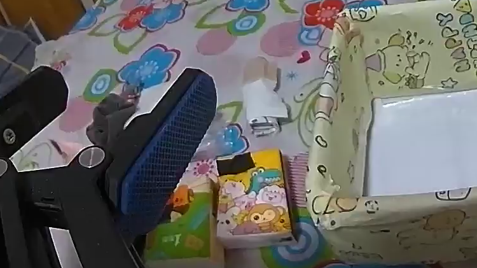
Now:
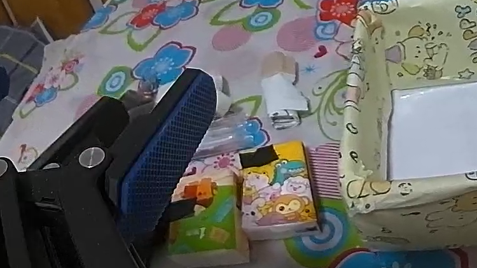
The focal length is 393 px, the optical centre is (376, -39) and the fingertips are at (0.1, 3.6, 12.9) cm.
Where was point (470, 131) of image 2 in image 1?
[455, 142]
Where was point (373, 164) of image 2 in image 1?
[345, 178]
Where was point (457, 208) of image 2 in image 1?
[429, 227]
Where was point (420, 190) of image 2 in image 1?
[387, 209]
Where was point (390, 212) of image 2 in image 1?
[358, 229]
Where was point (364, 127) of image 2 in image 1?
[335, 140]
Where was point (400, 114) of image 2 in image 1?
[381, 124]
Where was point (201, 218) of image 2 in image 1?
[177, 225]
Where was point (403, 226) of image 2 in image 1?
[374, 243]
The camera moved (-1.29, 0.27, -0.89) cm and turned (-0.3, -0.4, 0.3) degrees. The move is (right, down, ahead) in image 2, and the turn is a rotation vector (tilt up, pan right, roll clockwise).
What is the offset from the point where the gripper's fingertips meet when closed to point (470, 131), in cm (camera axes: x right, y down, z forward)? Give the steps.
Match in image 1: (455, 142)
Lens distortion: too large to triangulate
Depth ≈ 27.4 cm
Right of the camera ≈ 7.2 cm
Down from the camera ≈ 13.0 cm
Offset = (right, down, depth) - fingertips = (7.2, 13.0, 27.4) - (0.1, 3.6, 12.9) = (7.1, 9.4, 14.5) cm
Is that point where the fingertips would close? no
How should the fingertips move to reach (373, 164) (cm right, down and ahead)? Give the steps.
Match in image 1: (345, 178)
Lens distortion: too large to triangulate
Depth ≈ 21.0 cm
Right of the camera ≈ -0.2 cm
Down from the camera ≈ 12.0 cm
Offset = (right, down, depth) - fingertips = (-0.2, 12.0, 21.0) - (0.1, 3.6, 12.9) = (-0.3, 8.4, 8.1) cm
Is that point where the fingertips would close? no
